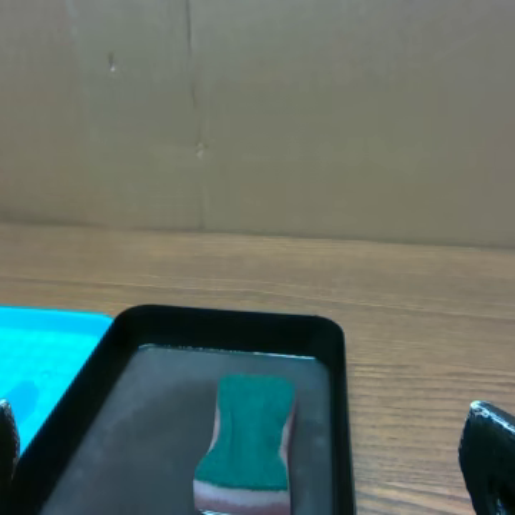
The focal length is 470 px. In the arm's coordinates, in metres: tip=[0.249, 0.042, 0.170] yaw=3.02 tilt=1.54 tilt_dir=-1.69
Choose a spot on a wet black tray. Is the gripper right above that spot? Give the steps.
Wet black tray: pixel (118, 448)
Going straight down, the gripper lands: below the image
Offset right in the image ≈ -0.086 m
Offset up in the image ≈ 0.151 m
Image right, in the arm's axes = (cos(yaw), sin(yaw)) = (cos(3.02), sin(3.02)) = (-0.993, 0.121)
Image up, in the arm's axes = (-sin(yaw), cos(yaw)) = (-0.121, -0.993)
Move = offset right × image right + offset up × image up = -0.086 × (-0.993, 0.121) + 0.151 × (-0.121, -0.993) = (0.067, -0.160) m
Target = tip + move = (0.249, 0.042) + (0.067, -0.160) = (0.316, -0.118) m
Distance to move = √(0.067² + (-0.160)²) = 0.173 m
Lined up (within 0.02 m)? 0.173 ≥ 0.02, so no
